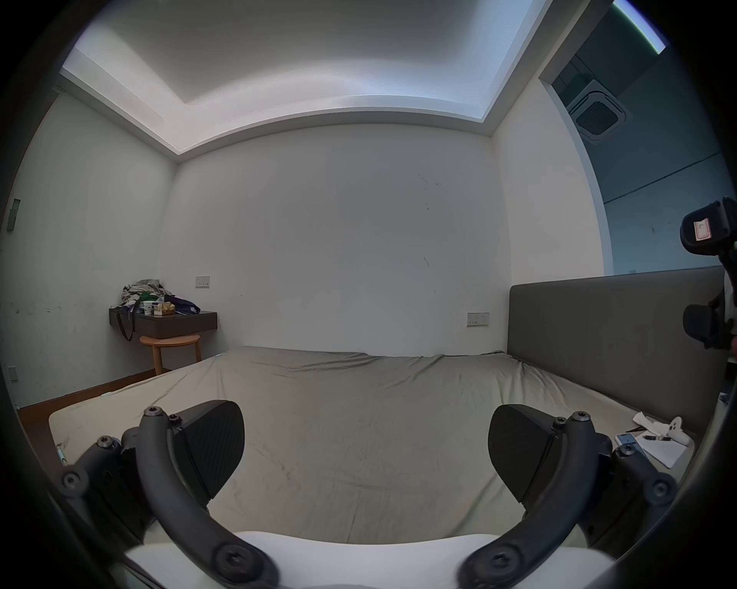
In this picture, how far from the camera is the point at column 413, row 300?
145.3 centimetres
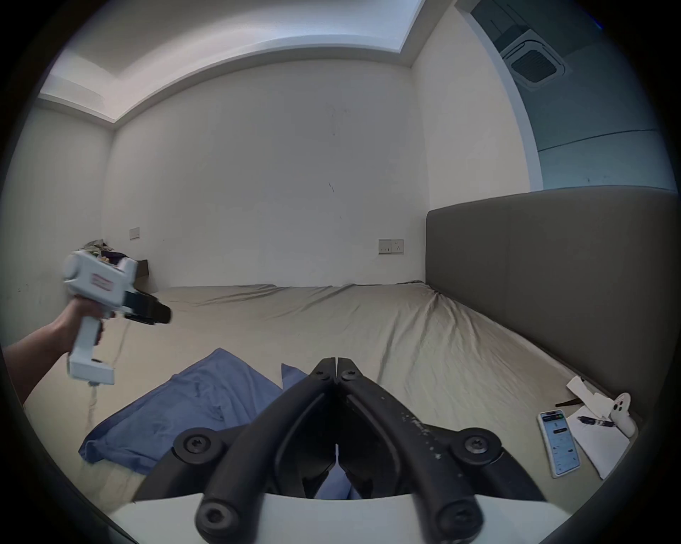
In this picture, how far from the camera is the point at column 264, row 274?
130.2 centimetres
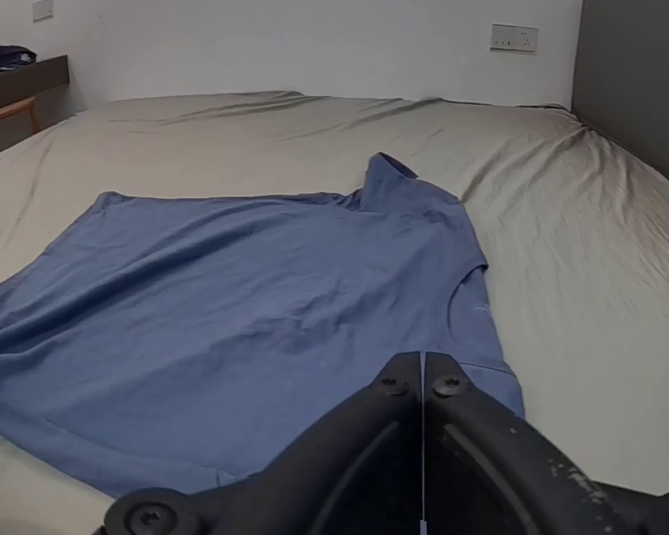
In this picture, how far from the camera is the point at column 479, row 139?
90.2 centimetres
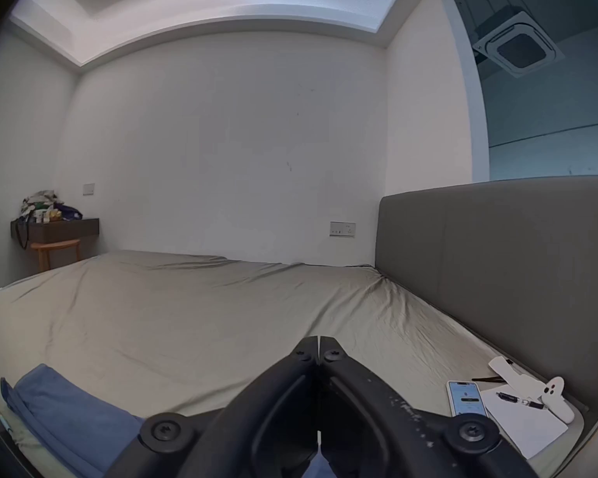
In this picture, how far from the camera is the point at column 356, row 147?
142.0 centimetres
